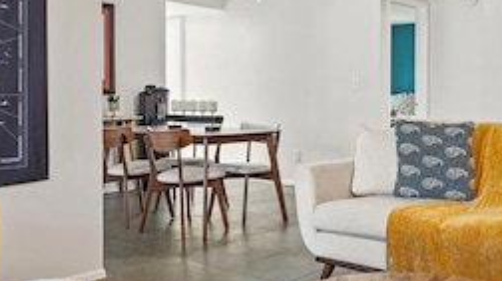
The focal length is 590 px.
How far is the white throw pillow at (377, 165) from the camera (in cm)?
332.2
